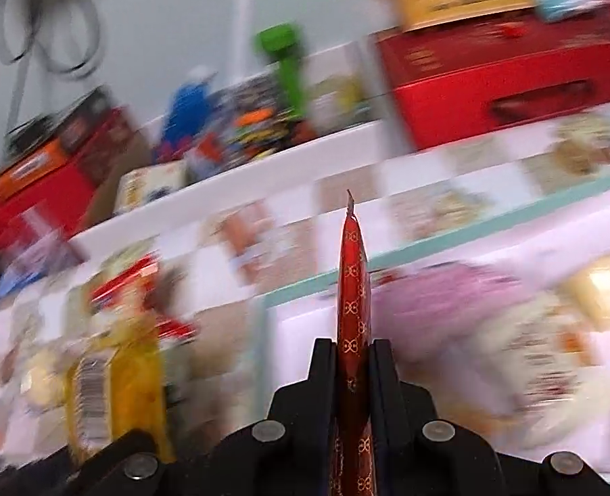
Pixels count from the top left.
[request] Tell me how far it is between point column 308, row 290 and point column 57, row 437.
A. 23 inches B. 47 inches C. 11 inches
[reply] C.
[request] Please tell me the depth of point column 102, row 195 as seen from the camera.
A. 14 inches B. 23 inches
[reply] B.
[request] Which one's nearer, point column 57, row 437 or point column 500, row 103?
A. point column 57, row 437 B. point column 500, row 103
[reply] A.
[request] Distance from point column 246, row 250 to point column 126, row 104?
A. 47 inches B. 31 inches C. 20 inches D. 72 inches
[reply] C.
